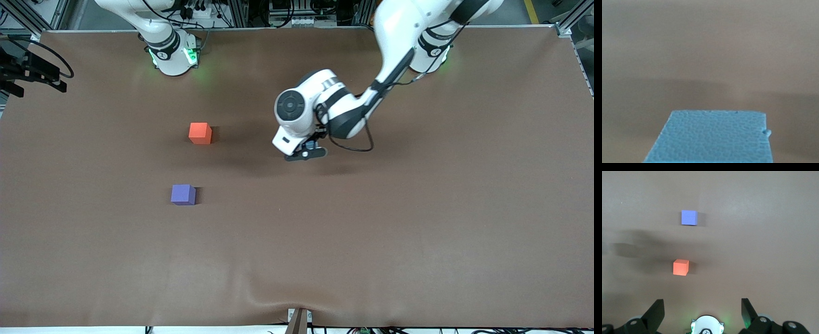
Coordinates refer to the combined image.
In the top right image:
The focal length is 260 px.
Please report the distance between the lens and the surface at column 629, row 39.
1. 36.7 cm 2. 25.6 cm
2
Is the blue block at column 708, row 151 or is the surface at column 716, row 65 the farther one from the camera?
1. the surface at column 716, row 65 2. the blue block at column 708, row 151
1
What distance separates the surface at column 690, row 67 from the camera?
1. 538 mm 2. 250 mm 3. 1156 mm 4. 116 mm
2
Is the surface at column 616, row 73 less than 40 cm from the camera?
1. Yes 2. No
1
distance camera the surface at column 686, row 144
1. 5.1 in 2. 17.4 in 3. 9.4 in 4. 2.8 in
1
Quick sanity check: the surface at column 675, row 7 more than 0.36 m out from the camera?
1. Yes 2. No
2
